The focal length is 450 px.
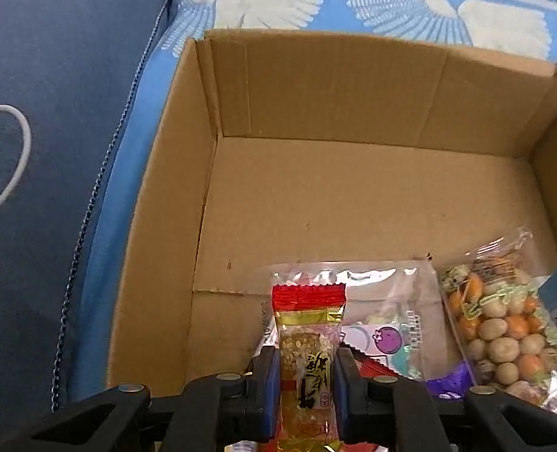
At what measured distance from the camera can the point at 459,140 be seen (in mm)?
330

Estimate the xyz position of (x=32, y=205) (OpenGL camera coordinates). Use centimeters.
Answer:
(-14.5, 1.4, -23.6)

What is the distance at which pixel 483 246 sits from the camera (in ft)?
0.951

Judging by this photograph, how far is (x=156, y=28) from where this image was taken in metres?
0.445

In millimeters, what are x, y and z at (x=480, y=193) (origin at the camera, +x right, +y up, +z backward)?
(156, 26, -322)

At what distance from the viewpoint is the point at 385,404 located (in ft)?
0.309

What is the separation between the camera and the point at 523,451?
6.0 centimetres

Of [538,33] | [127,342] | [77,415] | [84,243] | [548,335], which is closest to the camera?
[77,415]

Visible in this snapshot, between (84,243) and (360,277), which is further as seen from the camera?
(84,243)

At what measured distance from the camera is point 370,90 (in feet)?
0.989

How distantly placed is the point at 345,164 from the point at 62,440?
29.3 cm

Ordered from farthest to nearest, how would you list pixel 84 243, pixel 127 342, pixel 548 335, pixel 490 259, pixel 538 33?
pixel 538 33 → pixel 84 243 → pixel 490 259 → pixel 548 335 → pixel 127 342

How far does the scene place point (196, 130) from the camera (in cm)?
28.9

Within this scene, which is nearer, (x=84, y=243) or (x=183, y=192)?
(x=183, y=192)

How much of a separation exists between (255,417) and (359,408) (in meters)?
0.024

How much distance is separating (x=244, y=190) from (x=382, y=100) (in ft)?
0.391

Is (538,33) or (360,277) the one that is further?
(538,33)

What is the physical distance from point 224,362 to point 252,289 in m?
0.050

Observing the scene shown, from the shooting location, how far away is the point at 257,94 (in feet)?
1.018

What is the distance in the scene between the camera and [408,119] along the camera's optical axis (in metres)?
0.320

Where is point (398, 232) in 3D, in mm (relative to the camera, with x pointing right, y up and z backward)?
(84, -4, -306)

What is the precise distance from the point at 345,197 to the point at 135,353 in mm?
192

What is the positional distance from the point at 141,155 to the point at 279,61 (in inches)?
6.33
